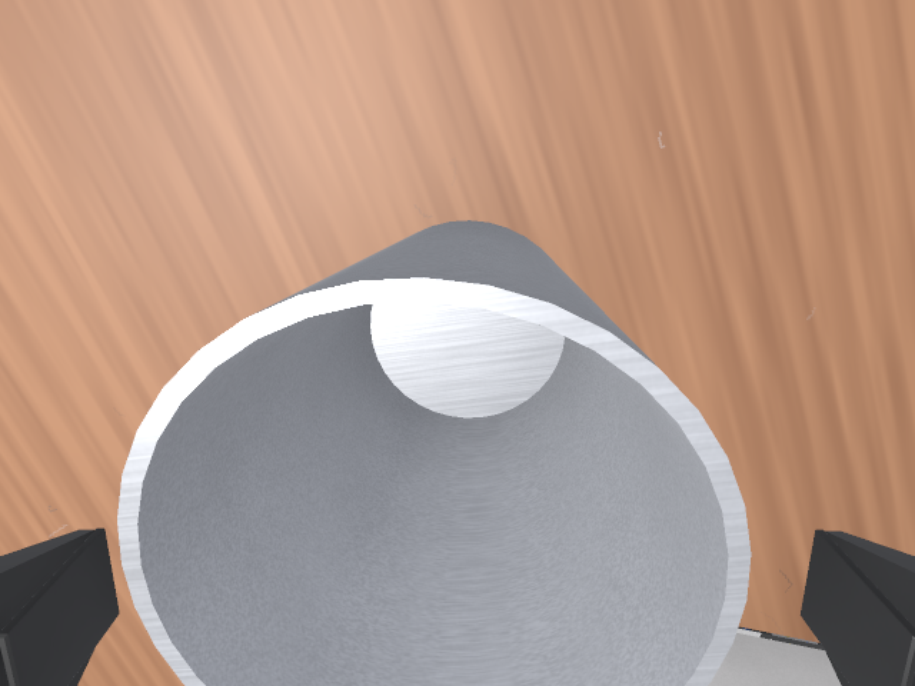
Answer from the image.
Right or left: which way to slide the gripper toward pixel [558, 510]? right
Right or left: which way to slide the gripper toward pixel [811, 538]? right
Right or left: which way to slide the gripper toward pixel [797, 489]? right
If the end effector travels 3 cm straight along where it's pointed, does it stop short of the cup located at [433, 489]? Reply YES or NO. YES
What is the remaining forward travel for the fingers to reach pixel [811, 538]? 10.5 cm
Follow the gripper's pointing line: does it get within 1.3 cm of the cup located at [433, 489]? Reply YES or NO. NO
